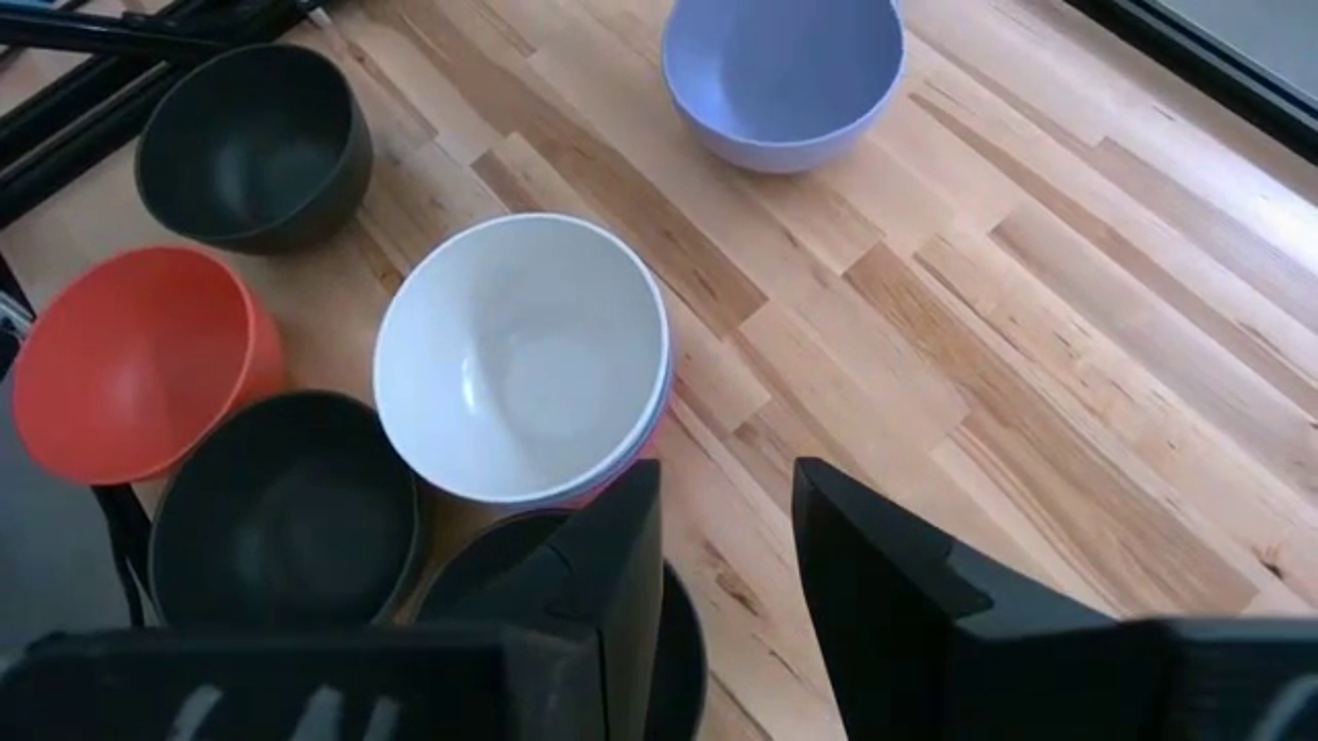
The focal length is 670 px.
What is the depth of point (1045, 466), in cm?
39.1
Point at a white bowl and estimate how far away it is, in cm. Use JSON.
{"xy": [524, 330], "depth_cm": 41.8}
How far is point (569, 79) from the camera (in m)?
0.513
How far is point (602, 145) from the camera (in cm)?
49.1
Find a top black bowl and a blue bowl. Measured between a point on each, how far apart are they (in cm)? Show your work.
Top black bowl: at (254, 151), depth ≈ 48.3 cm
Blue bowl: at (779, 64), depth ≈ 47.2 cm
Difference in the image plane ≈ 38.5 cm
Depth difference = 48.3 - 47.2 = 1.1 cm
Distance = √(difference in the image plane² + depth difference²) = √(38.5² + 1.1²) = 38.5 cm
